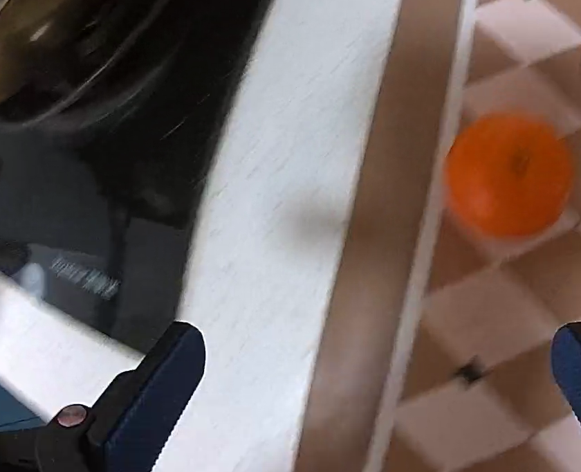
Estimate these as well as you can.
What is the depth value of the spot at <388, 189>? Answer in inches. A rough figure will do. 9 inches
What's the range from the camera to the spot at <181, 25>? Answer in inches. A rough figure will do. 11 inches
From this vantage point, how far off is the spot at <270, 99>? Answer in inches. A rough figure will do. 10 inches
The spot at <181, 25> is how far from the spot at <440, 226>? Answer in inches. A rough figure will do. 9 inches
Between the spot at <315, 115> and the spot at <200, 223>, how far is it? Answer in inches. A rough figure will do. 4 inches
Check: the spot at <419, 454> nearer than 6 inches to camera? no
camera distance: the spot at <200, 223> less than the spot at <440, 226>? no
